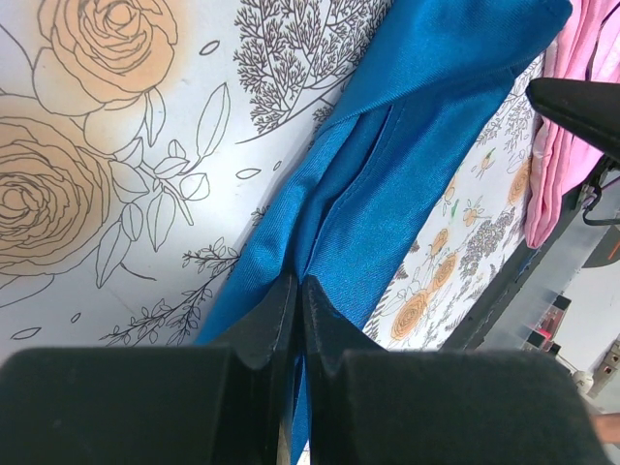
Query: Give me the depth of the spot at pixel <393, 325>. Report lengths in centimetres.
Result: 25.2 centimetres.
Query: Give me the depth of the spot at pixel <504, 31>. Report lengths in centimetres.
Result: 14.1 centimetres.
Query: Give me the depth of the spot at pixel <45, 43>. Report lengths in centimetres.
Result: 7.3 centimetres.
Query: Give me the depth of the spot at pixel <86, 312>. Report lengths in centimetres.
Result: 10.3 centimetres.
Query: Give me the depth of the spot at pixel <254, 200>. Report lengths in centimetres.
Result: 12.5 centimetres.
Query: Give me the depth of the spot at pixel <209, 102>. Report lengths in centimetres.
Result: 10.0 centimetres.
